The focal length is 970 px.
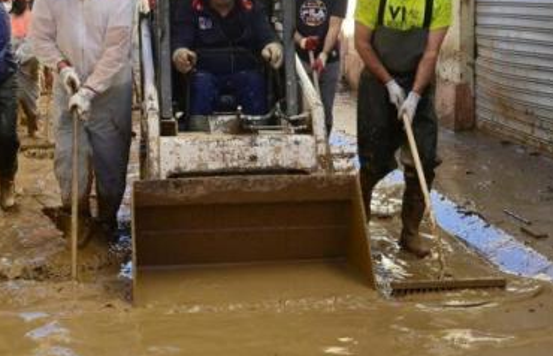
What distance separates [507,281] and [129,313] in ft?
6.44

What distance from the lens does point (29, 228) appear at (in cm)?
650

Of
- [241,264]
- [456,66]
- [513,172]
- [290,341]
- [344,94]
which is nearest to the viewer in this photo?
[290,341]

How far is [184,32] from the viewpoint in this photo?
6.15 meters

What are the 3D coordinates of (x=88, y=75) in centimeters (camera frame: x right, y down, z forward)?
(-115, -63, 589)

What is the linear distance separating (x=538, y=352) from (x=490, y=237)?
6.62 ft

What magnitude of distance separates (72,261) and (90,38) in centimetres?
140

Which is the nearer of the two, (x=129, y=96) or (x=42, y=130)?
(x=129, y=96)

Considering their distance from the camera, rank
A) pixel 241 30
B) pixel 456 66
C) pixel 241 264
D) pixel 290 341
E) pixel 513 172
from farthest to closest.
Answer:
1. pixel 456 66
2. pixel 513 172
3. pixel 241 30
4. pixel 241 264
5. pixel 290 341

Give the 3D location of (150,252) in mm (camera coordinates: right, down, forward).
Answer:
(-678, 397, 5201)

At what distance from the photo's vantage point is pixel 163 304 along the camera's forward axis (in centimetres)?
476

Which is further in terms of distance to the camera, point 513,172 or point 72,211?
point 513,172

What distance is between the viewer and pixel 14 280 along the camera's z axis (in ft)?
17.3

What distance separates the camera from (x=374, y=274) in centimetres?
494

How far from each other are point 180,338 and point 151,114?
154 cm

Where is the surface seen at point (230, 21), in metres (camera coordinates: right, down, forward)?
(-0.30, -1.01, 6.27)

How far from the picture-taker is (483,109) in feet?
32.1

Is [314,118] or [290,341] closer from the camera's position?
[290,341]

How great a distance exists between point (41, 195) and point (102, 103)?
1.90 meters

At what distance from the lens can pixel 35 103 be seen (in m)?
9.75

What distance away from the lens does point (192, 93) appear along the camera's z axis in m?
6.08

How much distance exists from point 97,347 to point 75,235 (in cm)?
122

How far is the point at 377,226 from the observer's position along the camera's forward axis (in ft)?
21.3
